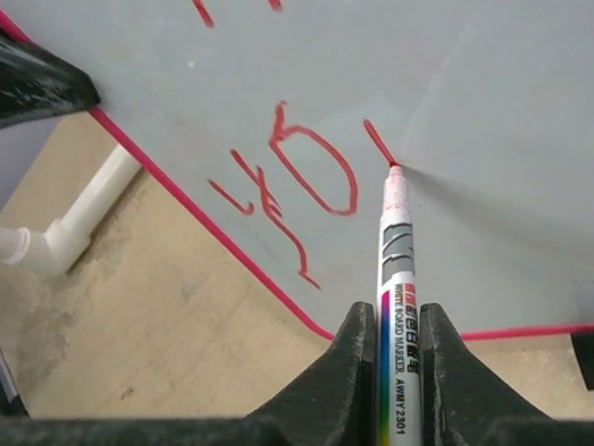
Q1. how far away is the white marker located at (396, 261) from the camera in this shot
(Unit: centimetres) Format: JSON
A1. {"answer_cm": 15}

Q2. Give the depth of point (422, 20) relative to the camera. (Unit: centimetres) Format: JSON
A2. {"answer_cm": 16}

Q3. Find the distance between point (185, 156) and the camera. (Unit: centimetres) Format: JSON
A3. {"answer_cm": 23}

